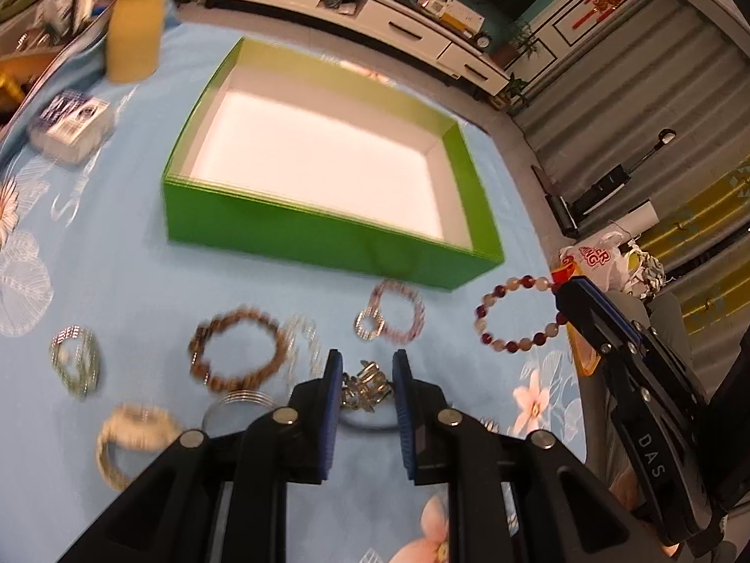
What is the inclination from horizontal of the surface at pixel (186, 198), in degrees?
88°
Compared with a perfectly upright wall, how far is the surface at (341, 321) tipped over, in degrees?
90°
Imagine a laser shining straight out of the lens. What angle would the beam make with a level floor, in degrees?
51°
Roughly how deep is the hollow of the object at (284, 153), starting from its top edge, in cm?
7.0 cm
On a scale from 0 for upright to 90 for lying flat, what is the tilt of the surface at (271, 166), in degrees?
90°
